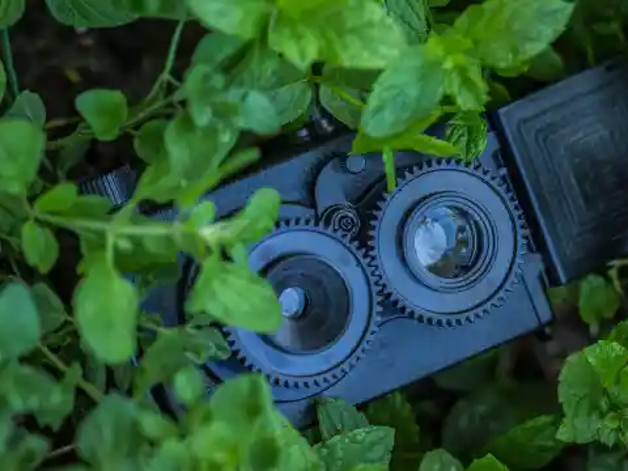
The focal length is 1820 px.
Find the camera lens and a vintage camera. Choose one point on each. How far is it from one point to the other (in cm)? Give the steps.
Camera lens: at (446, 241), depth ≈ 50.6 cm
Vintage camera: at (435, 242), depth ≈ 50.4 cm
Gap in the image plane ≈ 0.3 cm
Depth gap = 50.6 - 50.4 = 0.2 cm
Total distance = √(gap in the image plane² + depth gap²) = √(0.3² + 0.2²) = 0.4 cm
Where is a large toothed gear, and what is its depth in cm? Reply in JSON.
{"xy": [312, 306], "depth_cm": 49.1}
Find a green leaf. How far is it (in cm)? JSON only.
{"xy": [106, 312], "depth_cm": 40.6}
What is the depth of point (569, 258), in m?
0.522
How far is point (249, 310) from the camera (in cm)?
42.0
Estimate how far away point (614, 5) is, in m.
0.544
